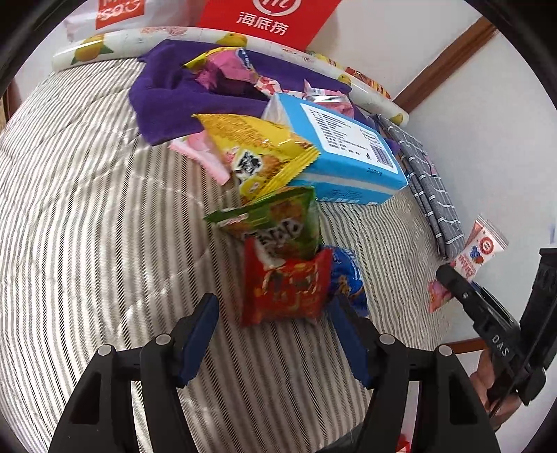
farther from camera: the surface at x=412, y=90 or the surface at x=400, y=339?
the surface at x=412, y=90
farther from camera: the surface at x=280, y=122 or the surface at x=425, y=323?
the surface at x=425, y=323
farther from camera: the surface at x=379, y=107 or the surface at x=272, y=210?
the surface at x=379, y=107
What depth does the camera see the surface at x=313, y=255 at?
13.7 centimetres
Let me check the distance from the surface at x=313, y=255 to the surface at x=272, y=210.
4.2 centimetres
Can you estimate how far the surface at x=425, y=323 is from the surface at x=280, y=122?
29.2 centimetres
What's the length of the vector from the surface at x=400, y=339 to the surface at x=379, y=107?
53.4 centimetres
